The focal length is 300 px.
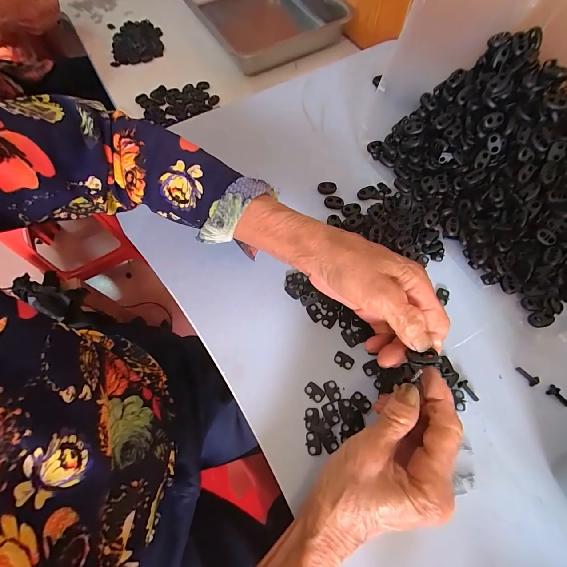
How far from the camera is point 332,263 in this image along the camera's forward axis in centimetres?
22.0

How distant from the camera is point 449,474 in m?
0.189

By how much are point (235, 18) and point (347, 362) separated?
2.669 ft

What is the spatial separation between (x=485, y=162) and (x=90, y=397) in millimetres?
440

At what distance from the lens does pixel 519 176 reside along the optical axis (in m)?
0.311

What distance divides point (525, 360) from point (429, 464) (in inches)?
6.53

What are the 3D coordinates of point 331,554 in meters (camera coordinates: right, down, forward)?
(0.031, 0.173, 0.194)

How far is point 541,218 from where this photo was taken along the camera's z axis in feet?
1.010

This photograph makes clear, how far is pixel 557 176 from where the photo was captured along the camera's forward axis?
0.305 meters

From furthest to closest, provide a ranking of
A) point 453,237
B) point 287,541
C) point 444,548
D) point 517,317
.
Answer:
point 453,237
point 517,317
point 444,548
point 287,541

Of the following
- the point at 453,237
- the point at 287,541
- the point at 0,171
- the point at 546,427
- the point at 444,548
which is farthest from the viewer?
the point at 453,237

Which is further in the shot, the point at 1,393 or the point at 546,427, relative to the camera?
the point at 546,427

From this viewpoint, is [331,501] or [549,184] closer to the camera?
[331,501]

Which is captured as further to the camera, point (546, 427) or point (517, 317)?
point (517, 317)

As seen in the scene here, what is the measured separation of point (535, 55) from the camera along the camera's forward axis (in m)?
0.308

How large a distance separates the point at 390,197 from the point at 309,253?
181 mm

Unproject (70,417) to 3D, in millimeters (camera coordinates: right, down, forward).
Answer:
(-163, 103, 233)

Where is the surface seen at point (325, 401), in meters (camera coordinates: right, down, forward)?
(0.038, 0.107, 0.275)

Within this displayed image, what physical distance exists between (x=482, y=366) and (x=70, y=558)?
1.253ft

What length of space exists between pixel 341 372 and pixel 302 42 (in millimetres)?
579

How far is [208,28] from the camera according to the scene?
1.917 feet

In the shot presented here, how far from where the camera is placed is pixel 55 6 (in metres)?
0.528

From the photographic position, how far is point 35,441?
0.199 m
